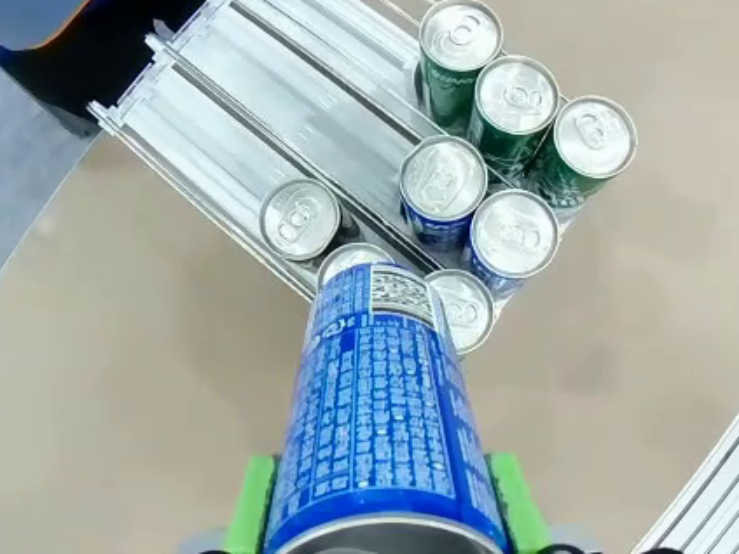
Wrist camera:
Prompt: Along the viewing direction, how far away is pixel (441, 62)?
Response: Approx. 0.369 m

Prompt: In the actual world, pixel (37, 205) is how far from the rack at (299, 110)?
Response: Approx. 1.283 m

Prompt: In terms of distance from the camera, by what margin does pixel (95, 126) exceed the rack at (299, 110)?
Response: Approx. 0.950 m

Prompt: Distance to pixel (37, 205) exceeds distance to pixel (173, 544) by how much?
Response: Approx. 1.005 m

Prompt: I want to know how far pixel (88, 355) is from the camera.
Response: Approx. 0.520 m

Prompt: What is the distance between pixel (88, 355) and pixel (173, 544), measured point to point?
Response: Approx. 0.183 m

